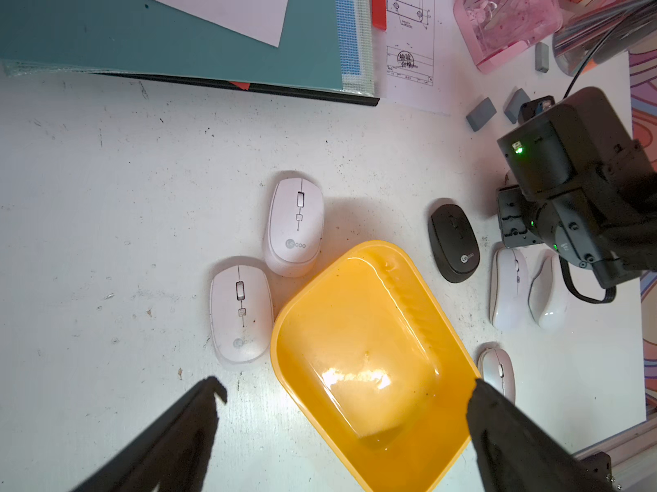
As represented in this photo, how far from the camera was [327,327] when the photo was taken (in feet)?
1.056

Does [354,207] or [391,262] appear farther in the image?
[354,207]

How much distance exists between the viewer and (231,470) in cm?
29.4

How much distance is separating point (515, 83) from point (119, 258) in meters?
0.563

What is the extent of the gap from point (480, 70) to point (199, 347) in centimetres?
49.7

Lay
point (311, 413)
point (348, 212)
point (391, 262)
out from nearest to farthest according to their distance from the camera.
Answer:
point (311, 413) → point (391, 262) → point (348, 212)

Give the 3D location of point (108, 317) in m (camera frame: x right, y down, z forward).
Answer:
(-0.201, 0.061, 0.263)

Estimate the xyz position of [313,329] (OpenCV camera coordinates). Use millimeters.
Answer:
(-16, 89, 317)

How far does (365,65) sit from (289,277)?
23.9cm

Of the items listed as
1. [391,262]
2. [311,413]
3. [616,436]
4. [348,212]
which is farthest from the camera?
[616,436]

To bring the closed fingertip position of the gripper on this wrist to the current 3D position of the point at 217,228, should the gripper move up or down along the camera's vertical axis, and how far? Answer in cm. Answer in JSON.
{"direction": "up", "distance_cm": 6.7}

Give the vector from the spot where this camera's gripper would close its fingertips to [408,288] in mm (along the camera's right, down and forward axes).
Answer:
(88, -3, 217)

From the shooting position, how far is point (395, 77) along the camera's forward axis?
347mm

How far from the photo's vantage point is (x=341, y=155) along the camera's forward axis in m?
0.328

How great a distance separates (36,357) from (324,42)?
37.7 cm

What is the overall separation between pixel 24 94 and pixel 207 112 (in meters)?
0.142

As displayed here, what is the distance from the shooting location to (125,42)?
0.773ft

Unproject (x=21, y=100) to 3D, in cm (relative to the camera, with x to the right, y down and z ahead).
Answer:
(-26.0, -11.7, 24.5)

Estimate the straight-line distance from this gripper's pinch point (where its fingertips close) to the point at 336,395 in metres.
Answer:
0.257

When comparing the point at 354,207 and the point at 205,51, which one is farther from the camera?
the point at 354,207

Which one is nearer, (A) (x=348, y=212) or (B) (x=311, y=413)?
(B) (x=311, y=413)

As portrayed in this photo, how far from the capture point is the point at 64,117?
0.831ft

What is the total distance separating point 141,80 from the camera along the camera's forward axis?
0.884ft

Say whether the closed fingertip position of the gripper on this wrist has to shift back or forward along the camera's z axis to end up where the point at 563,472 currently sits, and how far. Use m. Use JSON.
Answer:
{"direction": "back", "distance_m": 0.039}

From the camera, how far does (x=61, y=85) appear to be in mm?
252

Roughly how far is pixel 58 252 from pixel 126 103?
0.140 meters

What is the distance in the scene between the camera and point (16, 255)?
245 millimetres
